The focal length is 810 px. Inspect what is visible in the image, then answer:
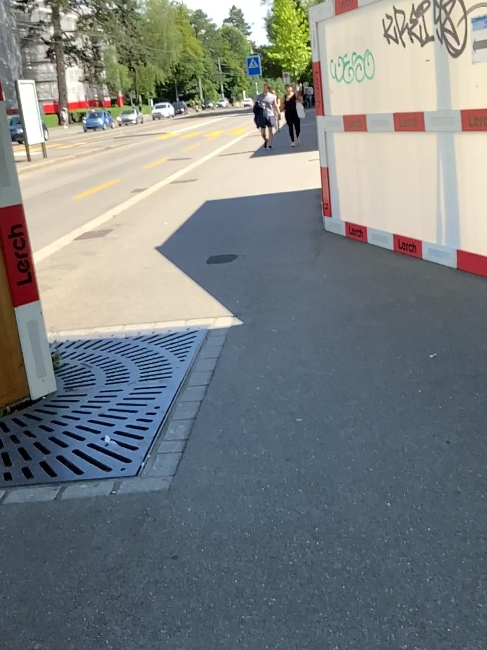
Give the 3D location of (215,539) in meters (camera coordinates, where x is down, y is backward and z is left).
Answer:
(0.69, -2.65, 0.09)

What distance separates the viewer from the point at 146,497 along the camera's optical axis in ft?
9.79

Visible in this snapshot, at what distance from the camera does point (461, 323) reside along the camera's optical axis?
14.6ft

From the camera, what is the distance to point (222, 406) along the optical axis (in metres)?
3.74

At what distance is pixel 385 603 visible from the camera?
7.27 feet

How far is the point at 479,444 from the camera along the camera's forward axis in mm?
3026

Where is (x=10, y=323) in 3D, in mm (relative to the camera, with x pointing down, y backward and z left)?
(-10, -4182, 1178)

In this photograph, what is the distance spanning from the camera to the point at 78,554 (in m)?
2.68

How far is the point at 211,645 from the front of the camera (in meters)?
2.17

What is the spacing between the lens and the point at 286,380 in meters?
3.95

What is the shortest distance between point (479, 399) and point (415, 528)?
1056mm

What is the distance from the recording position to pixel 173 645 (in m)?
2.19

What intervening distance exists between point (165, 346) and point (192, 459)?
169 centimetres

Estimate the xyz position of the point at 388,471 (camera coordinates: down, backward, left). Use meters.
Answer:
(0.53, -2.92, -0.52)
